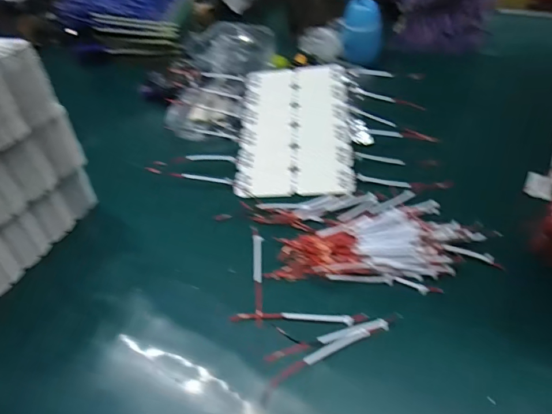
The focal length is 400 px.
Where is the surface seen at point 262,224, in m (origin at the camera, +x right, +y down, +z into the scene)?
(-0.019, 0.025, 0.567)

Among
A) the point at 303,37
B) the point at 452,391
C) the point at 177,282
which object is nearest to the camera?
the point at 452,391

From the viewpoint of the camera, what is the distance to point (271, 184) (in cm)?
63.0

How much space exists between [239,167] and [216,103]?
0.21 m

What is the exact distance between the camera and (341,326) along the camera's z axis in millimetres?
446

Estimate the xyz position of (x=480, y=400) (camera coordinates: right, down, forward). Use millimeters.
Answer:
(193, 182, 383)

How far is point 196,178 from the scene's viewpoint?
643mm

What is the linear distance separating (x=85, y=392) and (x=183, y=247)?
0.21 metres

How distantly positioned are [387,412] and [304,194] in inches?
12.65

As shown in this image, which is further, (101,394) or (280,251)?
(280,251)

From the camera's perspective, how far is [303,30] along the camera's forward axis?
2.887 ft

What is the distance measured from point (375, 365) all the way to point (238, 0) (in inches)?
39.29

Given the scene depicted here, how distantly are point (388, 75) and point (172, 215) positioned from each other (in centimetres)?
45.6

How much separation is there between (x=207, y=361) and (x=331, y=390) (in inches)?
5.25

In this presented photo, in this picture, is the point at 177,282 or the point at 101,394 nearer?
the point at 101,394

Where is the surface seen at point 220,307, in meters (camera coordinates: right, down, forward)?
(-0.065, 0.119, 0.478)

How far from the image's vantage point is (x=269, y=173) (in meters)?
0.64

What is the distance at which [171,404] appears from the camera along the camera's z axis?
1.314 ft

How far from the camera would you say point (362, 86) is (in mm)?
724

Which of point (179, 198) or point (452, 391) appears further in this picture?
point (179, 198)

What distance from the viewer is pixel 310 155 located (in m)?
0.65

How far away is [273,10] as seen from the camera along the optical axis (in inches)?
52.48

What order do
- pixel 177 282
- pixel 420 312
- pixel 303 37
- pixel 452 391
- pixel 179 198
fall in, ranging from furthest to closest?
pixel 303 37, pixel 179 198, pixel 177 282, pixel 420 312, pixel 452 391
